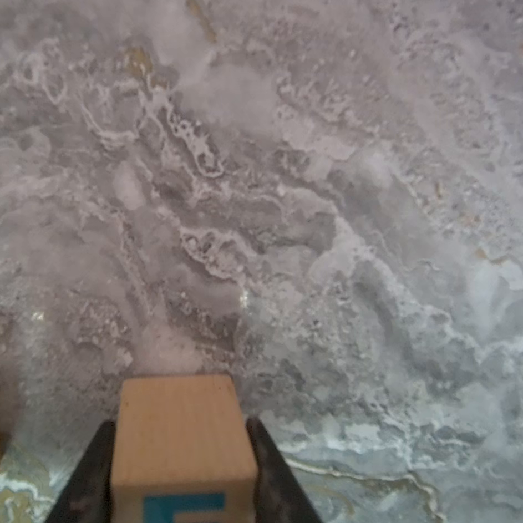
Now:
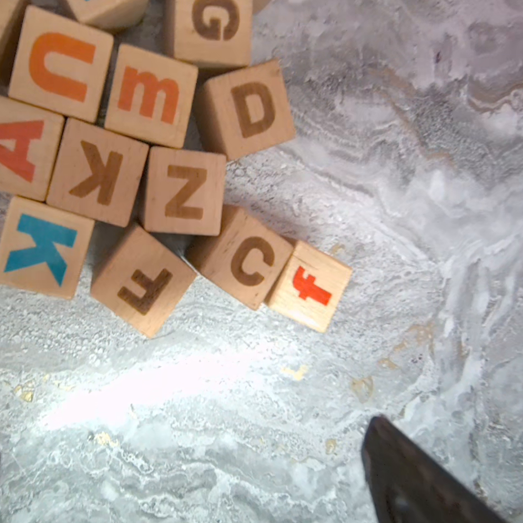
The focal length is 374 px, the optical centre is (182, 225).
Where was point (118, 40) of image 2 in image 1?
out of view
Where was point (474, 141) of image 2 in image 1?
out of view
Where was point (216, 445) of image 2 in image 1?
[353, 166]
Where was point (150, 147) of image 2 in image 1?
out of view
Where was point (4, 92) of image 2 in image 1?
out of view
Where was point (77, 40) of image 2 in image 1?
out of view
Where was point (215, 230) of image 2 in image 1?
out of view
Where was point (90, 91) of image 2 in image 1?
out of view
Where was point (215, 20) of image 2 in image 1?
out of view
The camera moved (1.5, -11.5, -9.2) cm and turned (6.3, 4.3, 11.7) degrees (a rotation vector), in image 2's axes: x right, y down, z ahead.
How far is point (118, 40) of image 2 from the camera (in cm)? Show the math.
Match in image 1: out of view, so can't triangulate
Estimated depth ≈ 15.8 cm
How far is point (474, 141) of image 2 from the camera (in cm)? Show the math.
Match in image 1: out of view, so can't triangulate
Estimated depth ≈ 20.3 cm
